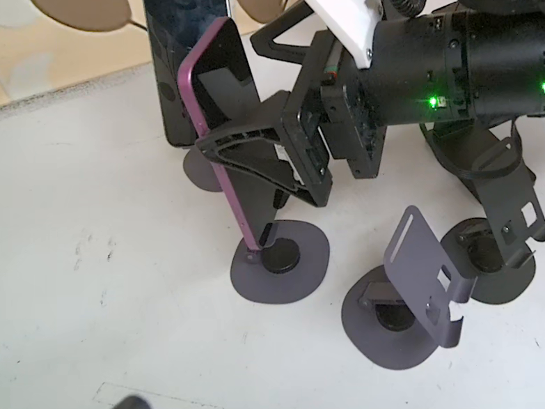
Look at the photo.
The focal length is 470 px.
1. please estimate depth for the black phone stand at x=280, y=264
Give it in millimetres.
approximately 414 mm
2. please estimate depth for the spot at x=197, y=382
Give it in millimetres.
approximately 369 mm
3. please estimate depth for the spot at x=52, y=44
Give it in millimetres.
approximately 636 mm
